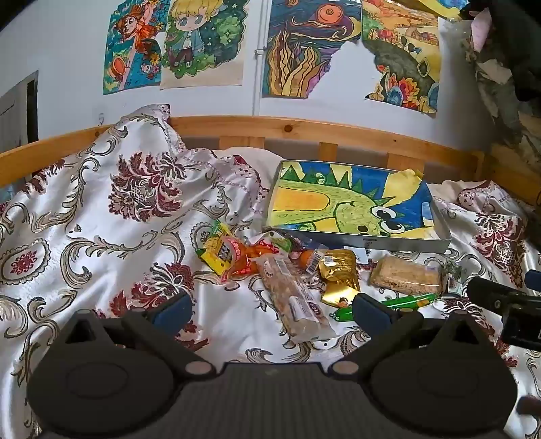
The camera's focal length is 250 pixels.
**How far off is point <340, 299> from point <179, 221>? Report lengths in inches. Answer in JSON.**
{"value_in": 10.2}

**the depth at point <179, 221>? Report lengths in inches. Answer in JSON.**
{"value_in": 14.5}

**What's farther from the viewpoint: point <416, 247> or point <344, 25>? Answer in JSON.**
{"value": "point <344, 25>"}

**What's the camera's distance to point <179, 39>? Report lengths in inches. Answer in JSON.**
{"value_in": 20.9}

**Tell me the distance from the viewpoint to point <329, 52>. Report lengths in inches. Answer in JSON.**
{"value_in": 21.0}

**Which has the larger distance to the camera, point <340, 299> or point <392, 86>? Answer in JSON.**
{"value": "point <392, 86>"}

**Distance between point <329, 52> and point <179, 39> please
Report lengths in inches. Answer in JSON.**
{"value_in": 17.1}

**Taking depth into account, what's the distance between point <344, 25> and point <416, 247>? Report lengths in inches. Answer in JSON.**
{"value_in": 24.0}

